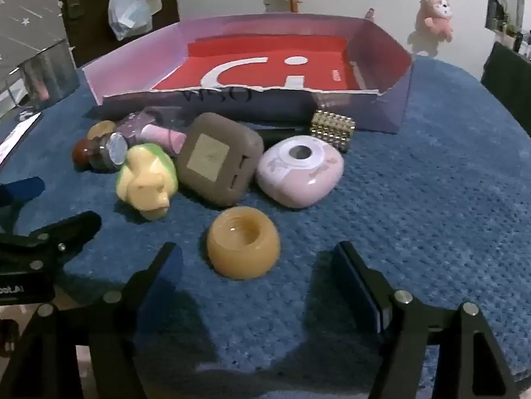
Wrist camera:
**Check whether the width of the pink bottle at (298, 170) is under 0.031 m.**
No

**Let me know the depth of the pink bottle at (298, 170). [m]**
Approx. 0.137 m

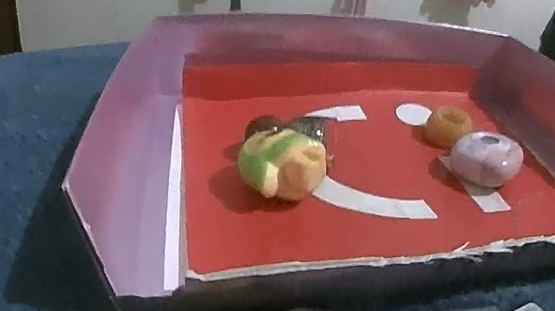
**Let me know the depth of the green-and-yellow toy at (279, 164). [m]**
Approx. 0.220 m

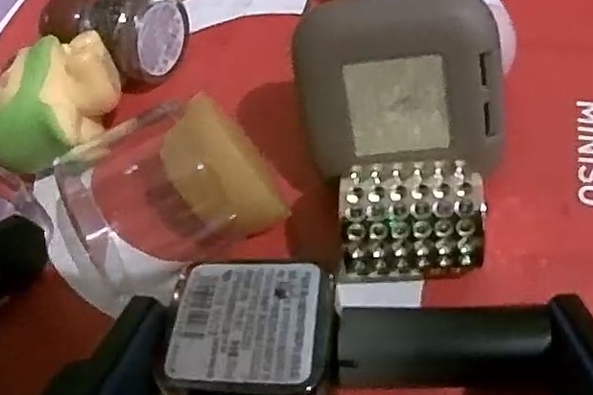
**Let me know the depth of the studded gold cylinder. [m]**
Approx. 0.120 m

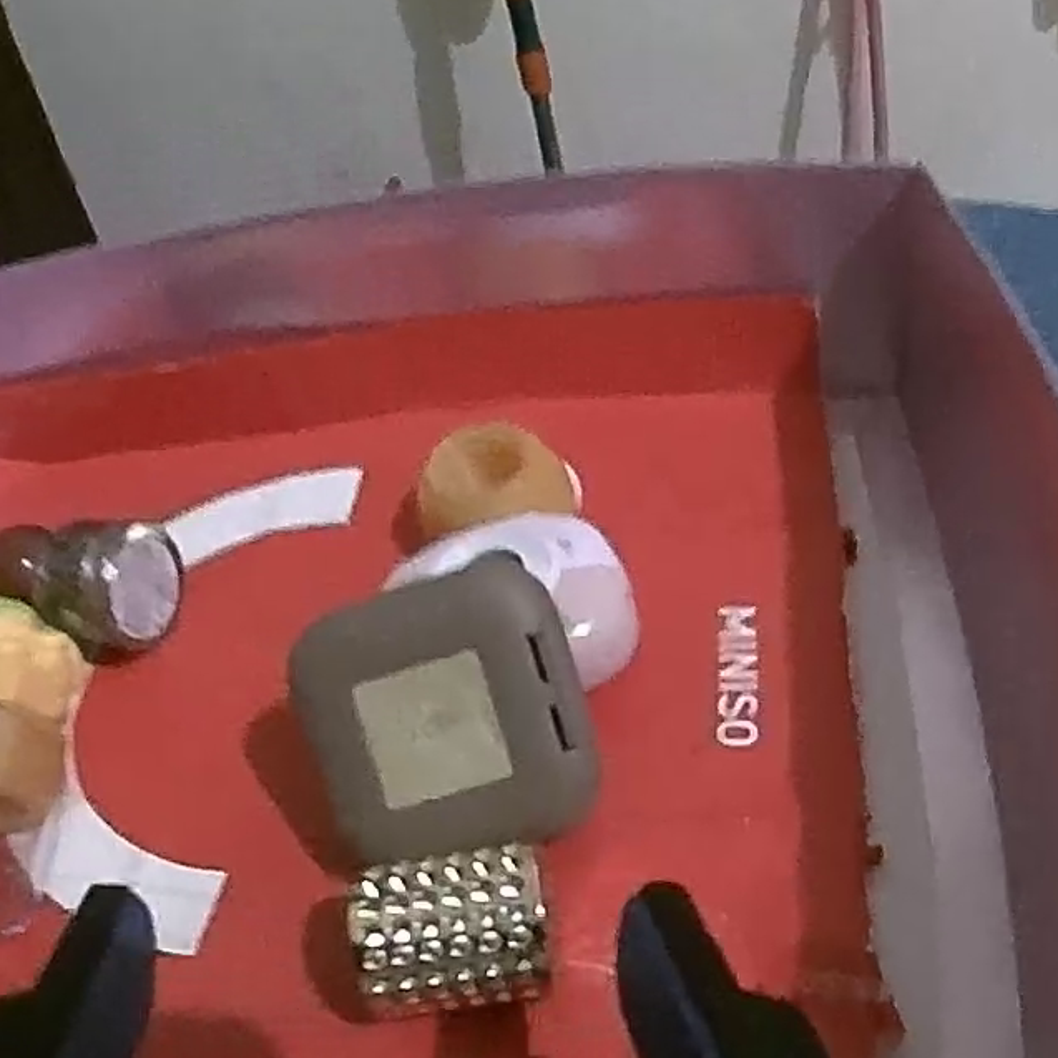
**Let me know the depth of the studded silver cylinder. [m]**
Approx. 0.150 m

